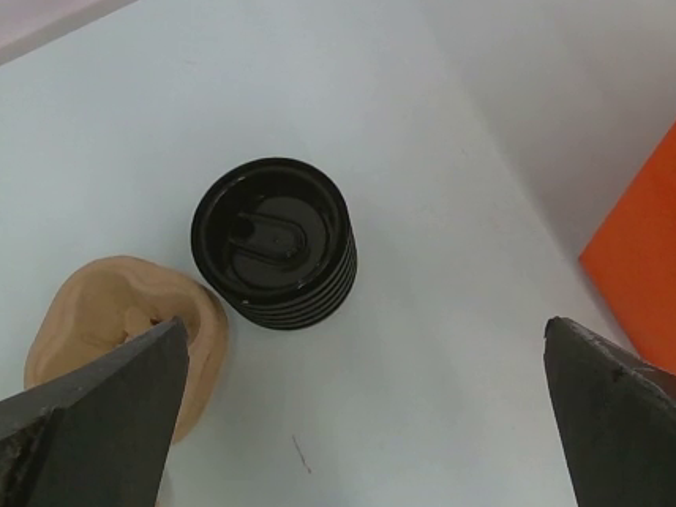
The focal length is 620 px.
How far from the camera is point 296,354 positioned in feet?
1.31

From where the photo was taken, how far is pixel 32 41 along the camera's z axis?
522 millimetres

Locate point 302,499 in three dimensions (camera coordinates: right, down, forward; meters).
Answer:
(-0.021, 0.148, 0.370)

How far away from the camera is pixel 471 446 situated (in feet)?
1.19

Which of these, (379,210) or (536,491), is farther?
(379,210)

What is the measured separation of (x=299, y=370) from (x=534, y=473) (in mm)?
156

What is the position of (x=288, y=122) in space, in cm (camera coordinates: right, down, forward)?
(-3.6, -9.5, 45.4)

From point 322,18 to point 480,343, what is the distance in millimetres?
276

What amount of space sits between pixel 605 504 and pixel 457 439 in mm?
266

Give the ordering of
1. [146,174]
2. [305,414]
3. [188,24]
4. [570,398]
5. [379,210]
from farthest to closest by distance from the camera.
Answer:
[188,24]
[146,174]
[379,210]
[305,414]
[570,398]

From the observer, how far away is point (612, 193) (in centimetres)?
39.9

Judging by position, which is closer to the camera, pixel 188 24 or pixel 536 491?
pixel 536 491

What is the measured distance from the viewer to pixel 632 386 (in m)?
0.10

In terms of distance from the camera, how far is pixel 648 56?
425mm

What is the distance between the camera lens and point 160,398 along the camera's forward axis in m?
0.13

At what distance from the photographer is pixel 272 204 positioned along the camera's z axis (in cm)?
37.3

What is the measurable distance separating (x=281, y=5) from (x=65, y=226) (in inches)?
9.24

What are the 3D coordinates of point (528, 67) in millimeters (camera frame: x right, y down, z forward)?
(137, -134, 438)

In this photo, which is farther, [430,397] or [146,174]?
[146,174]

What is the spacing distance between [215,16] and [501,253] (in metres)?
0.29

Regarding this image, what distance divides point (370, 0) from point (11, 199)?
1.014 feet

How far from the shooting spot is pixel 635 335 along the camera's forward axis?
353 mm

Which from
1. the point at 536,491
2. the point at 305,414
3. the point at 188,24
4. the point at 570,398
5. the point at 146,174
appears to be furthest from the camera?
the point at 188,24
